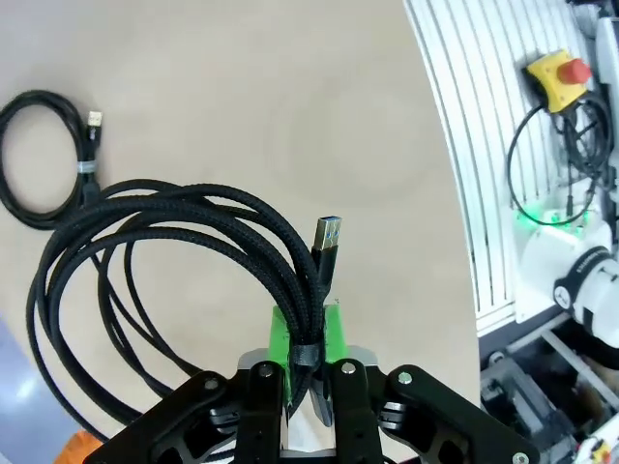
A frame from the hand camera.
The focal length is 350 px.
<question>Please report the distance between the lens and the spot at 294,112. I need it in cm. Round it. Spell it out.</question>
<answer>thirty centimetres</answer>
<question>Is the spot at 517,337 at a shallower depth than the spot at 220,100?</question>
<answer>no</answer>
<question>Say how far the spot at 150,39 is from the spot at 517,337. I need it in cm. Round it. Spell it out.</question>
<answer>one hundred ninety-six centimetres</answer>
